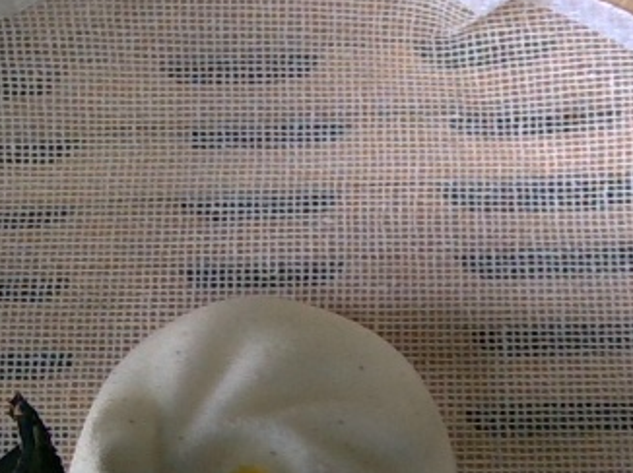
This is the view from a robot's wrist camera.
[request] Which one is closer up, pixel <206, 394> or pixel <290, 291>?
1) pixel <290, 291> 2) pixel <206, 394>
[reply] 2
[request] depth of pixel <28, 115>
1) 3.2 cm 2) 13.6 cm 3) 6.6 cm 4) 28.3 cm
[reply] 2
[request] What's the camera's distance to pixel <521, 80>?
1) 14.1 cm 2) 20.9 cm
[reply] 1
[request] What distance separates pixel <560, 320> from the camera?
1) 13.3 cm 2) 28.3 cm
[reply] 1
